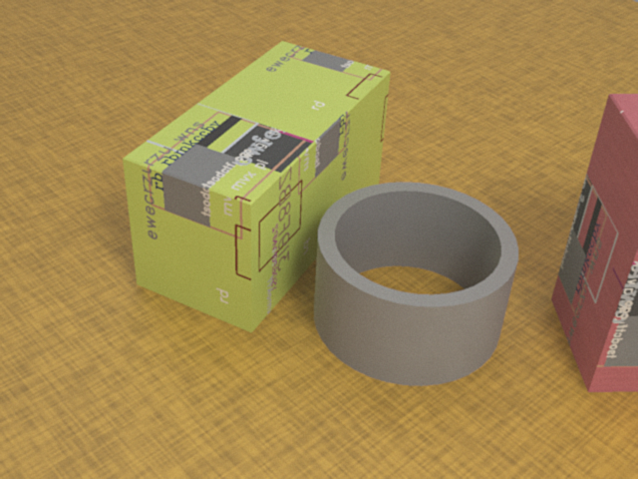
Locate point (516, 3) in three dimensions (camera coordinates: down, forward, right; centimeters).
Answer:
(-19.9, 73.5, 16.7)

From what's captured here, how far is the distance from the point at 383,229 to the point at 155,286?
117mm

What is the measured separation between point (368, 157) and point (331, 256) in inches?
4.34

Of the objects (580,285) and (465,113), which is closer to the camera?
(580,285)

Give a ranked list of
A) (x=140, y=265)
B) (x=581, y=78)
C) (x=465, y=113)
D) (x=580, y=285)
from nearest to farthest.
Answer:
(x=580, y=285), (x=140, y=265), (x=465, y=113), (x=581, y=78)

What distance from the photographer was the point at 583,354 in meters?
0.396

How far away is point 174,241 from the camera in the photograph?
402 mm

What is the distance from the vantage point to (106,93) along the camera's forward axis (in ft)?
1.920

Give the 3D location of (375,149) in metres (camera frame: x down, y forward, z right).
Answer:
(-0.050, 0.484, 0.031)

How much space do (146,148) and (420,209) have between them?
0.448 feet

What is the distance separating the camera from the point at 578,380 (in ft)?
1.303

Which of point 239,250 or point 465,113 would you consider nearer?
point 239,250

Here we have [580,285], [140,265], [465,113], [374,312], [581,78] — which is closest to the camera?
[374,312]

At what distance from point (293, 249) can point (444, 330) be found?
0.300 feet

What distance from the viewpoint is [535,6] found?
73.2cm

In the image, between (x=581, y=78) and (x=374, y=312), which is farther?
(x=581, y=78)

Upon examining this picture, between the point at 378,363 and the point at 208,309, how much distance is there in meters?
0.088

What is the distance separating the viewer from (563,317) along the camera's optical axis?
1.382 ft

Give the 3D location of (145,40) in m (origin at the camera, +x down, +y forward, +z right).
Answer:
(-0.149, 0.650, -0.130)

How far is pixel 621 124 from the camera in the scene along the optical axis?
354 mm

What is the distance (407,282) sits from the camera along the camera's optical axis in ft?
1.461

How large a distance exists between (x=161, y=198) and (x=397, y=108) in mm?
242

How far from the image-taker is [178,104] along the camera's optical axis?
0.578 metres
